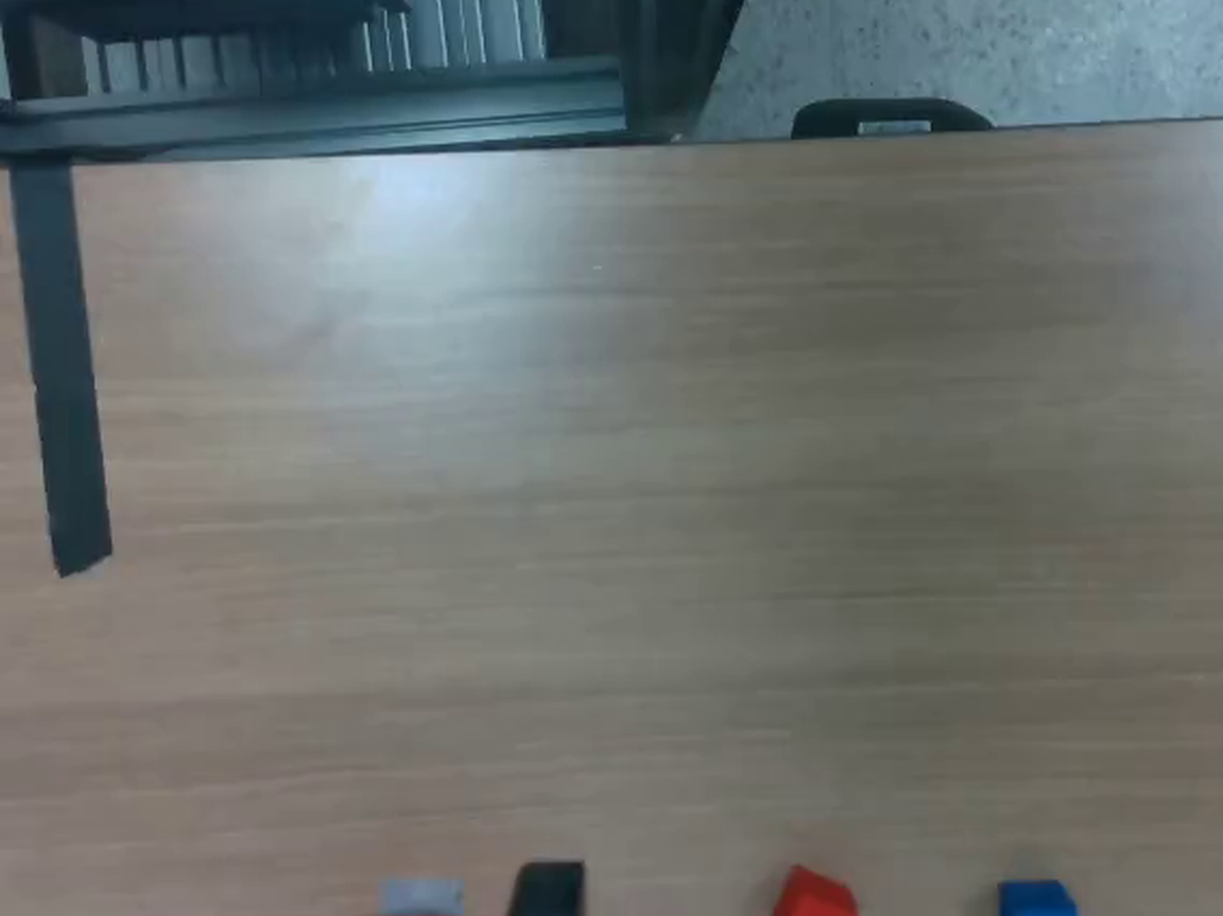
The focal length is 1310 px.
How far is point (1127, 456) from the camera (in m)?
0.530
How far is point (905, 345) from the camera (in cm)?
52.1
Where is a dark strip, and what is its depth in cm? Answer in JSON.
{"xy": [39, 188], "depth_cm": 50.2}
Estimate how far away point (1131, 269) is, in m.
0.521
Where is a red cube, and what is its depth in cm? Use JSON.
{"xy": [813, 912], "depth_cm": 52.2}
